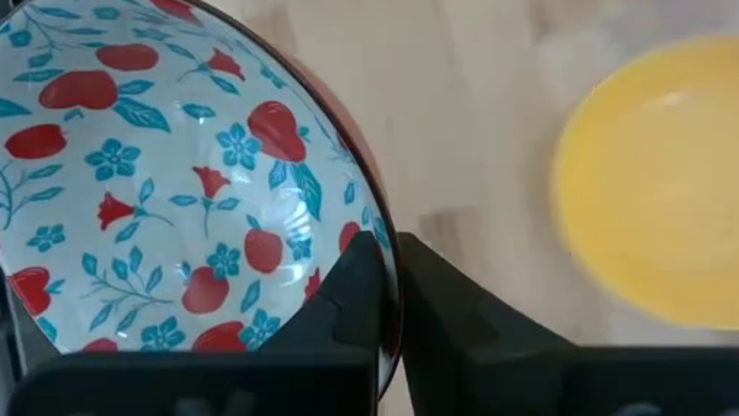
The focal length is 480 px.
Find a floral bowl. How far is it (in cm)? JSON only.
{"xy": [178, 189], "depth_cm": 15.5}
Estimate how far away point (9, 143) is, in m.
0.139
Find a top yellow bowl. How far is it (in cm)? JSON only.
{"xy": [679, 164], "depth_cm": 23.2}
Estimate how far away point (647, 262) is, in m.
0.232
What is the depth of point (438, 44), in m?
0.278
